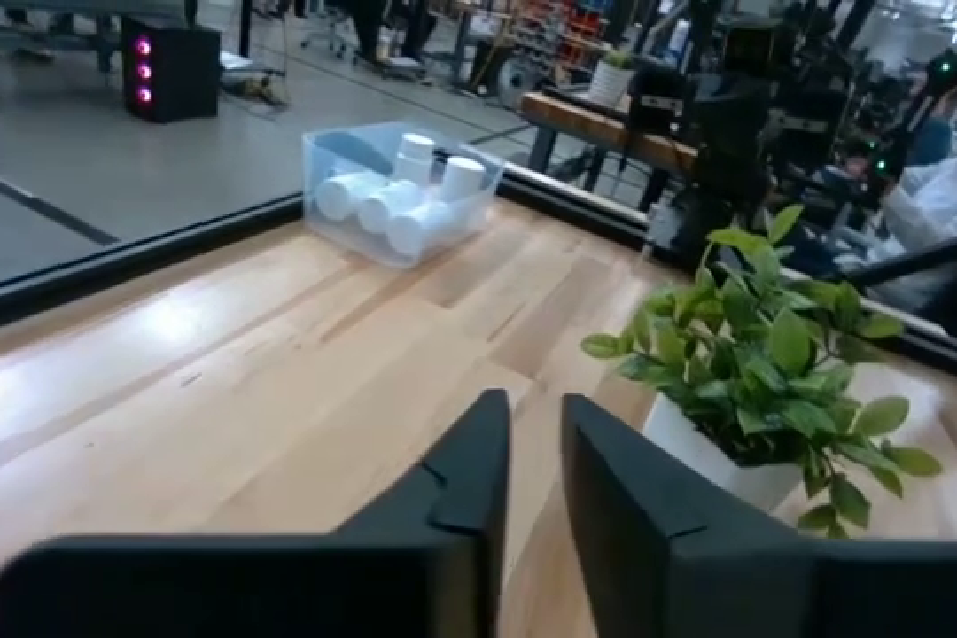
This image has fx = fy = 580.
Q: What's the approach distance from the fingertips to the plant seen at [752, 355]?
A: 14.2 cm
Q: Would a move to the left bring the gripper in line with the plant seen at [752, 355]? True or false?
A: False
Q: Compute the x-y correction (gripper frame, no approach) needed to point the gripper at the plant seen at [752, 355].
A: 10.8 cm right / 4.6 cm down
